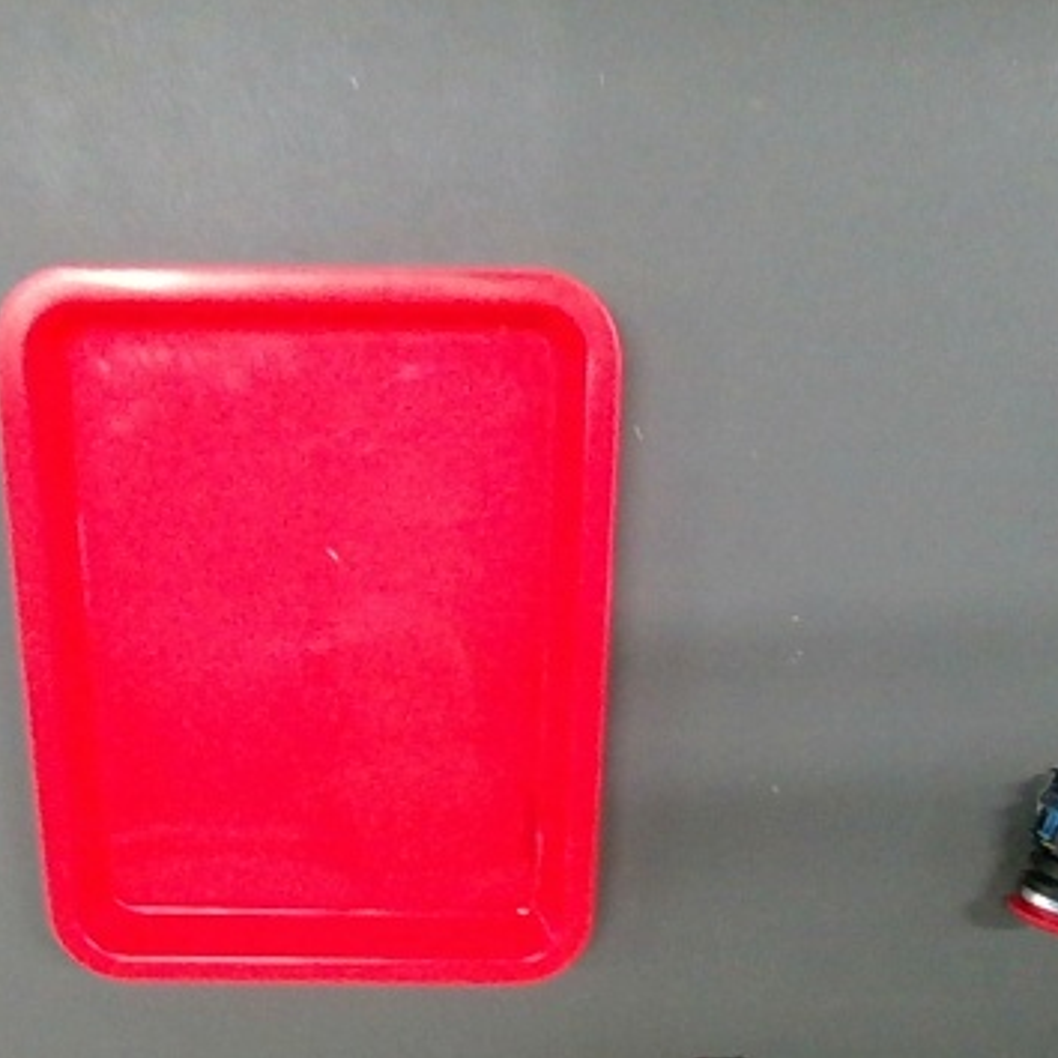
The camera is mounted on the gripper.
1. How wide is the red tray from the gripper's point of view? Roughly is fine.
265 mm
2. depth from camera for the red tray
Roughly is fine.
530 mm
